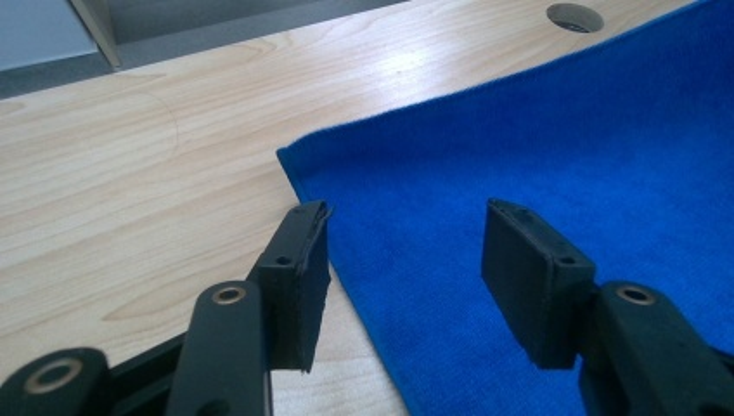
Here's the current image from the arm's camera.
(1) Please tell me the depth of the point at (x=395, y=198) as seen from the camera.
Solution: Approx. 202mm
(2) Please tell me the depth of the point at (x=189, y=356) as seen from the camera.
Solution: Approx. 55mm
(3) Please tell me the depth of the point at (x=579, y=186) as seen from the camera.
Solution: Approx. 214mm
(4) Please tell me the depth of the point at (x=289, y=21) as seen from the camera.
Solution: Approx. 1380mm
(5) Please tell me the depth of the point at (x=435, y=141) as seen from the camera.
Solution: Approx. 206mm
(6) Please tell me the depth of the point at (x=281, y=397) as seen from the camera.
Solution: Approx. 149mm
